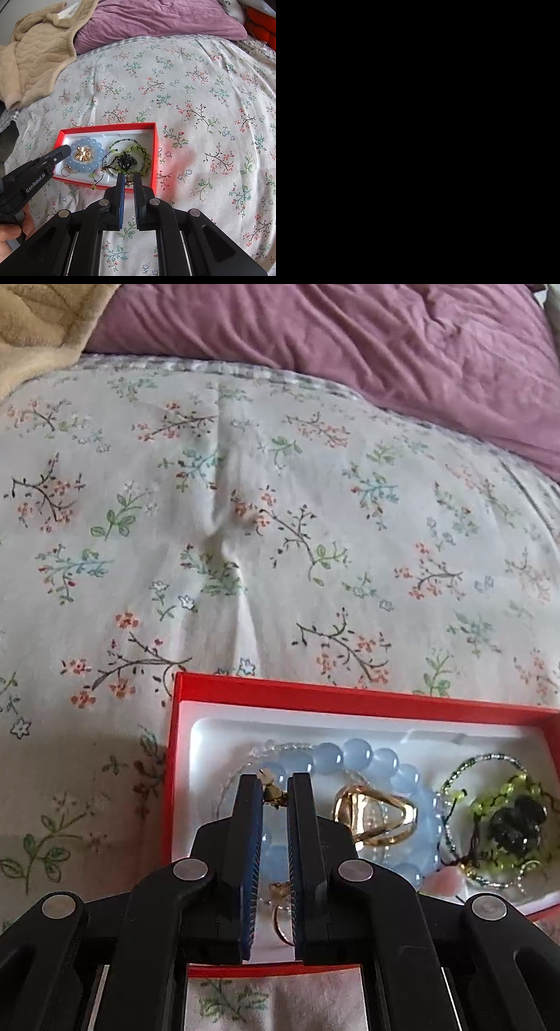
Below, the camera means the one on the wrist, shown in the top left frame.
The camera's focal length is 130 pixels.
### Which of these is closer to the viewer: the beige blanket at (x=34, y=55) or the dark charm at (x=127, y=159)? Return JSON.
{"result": "dark charm"}

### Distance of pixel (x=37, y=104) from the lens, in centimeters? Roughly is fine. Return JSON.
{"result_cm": 39}

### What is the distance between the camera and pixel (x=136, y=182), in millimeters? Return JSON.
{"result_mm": 102}

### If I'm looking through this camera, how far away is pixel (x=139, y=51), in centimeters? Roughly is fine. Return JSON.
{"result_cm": 32}

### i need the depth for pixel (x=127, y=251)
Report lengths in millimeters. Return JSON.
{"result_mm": 143}

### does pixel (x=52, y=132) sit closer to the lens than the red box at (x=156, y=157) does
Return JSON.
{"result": false}

